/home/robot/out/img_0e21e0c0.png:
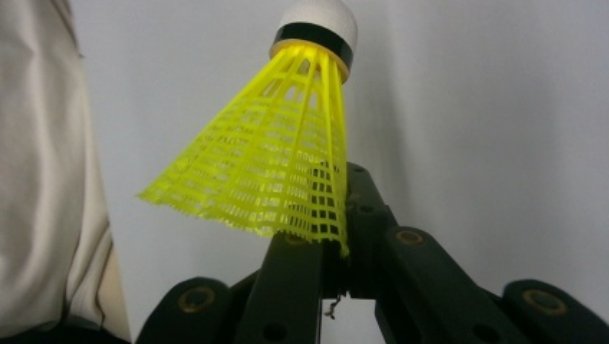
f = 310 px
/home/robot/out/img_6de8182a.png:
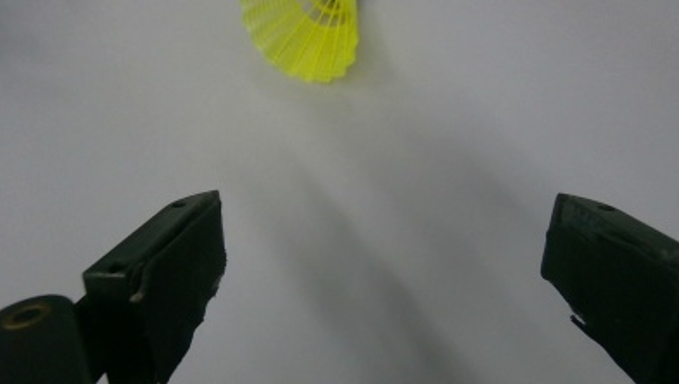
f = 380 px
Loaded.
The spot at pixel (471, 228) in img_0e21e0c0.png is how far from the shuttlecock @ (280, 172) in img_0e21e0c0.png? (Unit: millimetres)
A string stretched from the shuttlecock @ (280, 172) in img_0e21e0c0.png to the spot at pixel (471, 228) in img_0e21e0c0.png would measure 123 millimeters.

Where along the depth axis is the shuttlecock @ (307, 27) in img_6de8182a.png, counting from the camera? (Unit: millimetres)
The estimated depth of the shuttlecock @ (307, 27) in img_6de8182a.png from the camera is 216 millimeters.

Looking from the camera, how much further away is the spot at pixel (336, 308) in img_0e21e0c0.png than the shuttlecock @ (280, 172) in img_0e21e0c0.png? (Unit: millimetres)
From the camera, the spot at pixel (336, 308) in img_0e21e0c0.png is more distant than the shuttlecock @ (280, 172) in img_0e21e0c0.png by 94 millimeters.

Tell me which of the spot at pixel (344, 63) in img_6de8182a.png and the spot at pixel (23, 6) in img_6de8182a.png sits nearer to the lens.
Between the spot at pixel (344, 63) in img_6de8182a.png and the spot at pixel (23, 6) in img_6de8182a.png, the one that comes first in depth is the spot at pixel (344, 63) in img_6de8182a.png.

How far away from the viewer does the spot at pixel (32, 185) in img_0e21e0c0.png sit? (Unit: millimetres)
The z-distance from the camera to the spot at pixel (32, 185) in img_0e21e0c0.png is 212 millimeters.

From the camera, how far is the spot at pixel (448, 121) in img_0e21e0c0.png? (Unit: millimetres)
The camera is separated from the spot at pixel (448, 121) in img_0e21e0c0.png by 155 millimeters.

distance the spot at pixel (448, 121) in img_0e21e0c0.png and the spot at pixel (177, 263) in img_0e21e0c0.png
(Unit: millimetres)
Straight-line distance, the spot at pixel (448, 121) in img_0e21e0c0.png to the spot at pixel (177, 263) in img_0e21e0c0.png: 169 millimeters.

